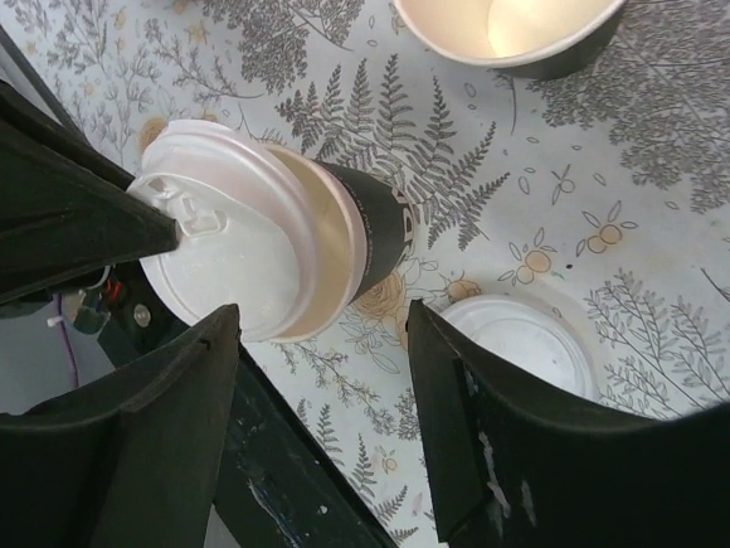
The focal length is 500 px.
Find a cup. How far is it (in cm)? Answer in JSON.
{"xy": [519, 9], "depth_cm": 24.7}
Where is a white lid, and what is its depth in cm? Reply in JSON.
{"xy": [505, 326], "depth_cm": 26.5}
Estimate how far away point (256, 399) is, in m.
0.379
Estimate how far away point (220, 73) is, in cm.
35.4
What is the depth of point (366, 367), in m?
0.322
